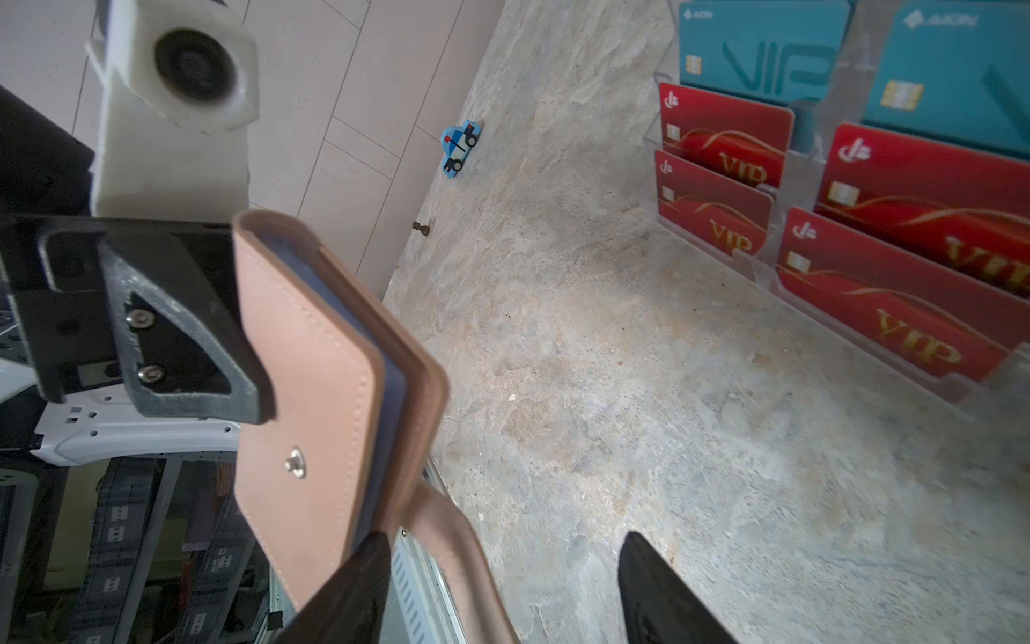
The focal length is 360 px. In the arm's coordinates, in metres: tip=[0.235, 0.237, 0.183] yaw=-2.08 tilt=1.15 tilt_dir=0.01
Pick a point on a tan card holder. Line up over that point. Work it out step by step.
Tan card holder: at (306, 454)
Where the gripper would land: (724, 539)
Offset right in the picture ≈ -0.030 m
Offset up in the picture ≈ 0.023 m
Picture right, in the arm's axes = (cos(yaw), sin(yaw)) = (cos(-2.08), sin(-2.08)) = (-0.487, -0.873)
Picture up, in the arm's axes = (-sin(yaw), cos(yaw)) = (0.873, -0.487)
Move = offset right × picture right + offset up × picture up = -0.030 × (-0.487, -0.873) + 0.023 × (0.873, -0.487) = (0.035, 0.015) m
New position = tip + move = (0.235, 0.237) + (0.035, 0.015) = (0.270, 0.252) m
Length of the move = √(0.035² + 0.015²) = 0.038 m
Lined up to begin with (within 0.02 m)? 0.038 ≥ 0.02, so no
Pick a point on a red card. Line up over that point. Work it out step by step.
Red card: at (727, 132)
Where the gripper would land: (724, 539)
Offset right in the picture ≈ 0.069 m
Offset up in the picture ≈ 0.183 m
Picture right, in the arm's axes = (cos(yaw), sin(yaw)) = (cos(-2.08), sin(-2.08)) = (-0.487, -0.873)
Picture up, in the arm's axes = (-sin(yaw), cos(yaw)) = (0.873, -0.487)
Move = offset right × picture right + offset up × picture up = 0.069 × (-0.487, -0.873) + 0.183 × (0.873, -0.487) = (0.126, -0.149) m
New position = tip + move = (0.235, 0.237) + (0.126, -0.149) = (0.361, 0.088) m
Length of the move = √(0.126² + (-0.149)²) = 0.195 m
Lined up to begin with (within 0.02 m)? 0.195 ≥ 0.02, so no
